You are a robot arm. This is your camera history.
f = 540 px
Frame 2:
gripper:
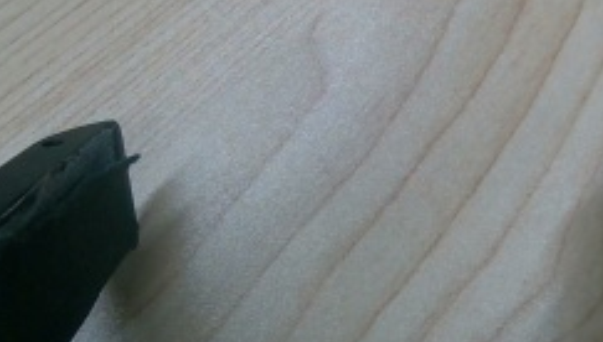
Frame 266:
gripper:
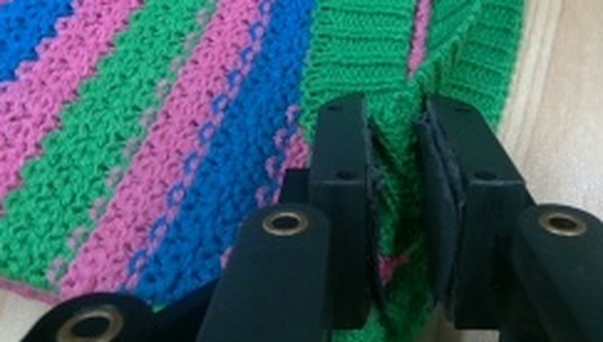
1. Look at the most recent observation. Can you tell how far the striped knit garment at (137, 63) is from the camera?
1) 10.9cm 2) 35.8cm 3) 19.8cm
1
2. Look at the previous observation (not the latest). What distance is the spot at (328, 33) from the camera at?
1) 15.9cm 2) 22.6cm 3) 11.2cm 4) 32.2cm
3
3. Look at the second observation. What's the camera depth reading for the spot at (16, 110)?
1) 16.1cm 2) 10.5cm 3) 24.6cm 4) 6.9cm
2
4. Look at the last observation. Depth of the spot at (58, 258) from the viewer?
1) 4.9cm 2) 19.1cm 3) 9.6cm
3
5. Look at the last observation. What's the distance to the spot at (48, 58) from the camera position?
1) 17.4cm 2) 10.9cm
2
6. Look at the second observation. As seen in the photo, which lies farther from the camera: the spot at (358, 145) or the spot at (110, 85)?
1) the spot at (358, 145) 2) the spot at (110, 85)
2
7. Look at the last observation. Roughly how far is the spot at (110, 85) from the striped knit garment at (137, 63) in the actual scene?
0.7cm
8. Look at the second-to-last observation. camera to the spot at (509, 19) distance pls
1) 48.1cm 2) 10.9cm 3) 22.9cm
2
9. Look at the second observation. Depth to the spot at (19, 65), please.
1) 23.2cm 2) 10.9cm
2
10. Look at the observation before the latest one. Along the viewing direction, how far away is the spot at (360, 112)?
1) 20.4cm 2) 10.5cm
2
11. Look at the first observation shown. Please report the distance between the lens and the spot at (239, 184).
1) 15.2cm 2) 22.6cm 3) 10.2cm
3
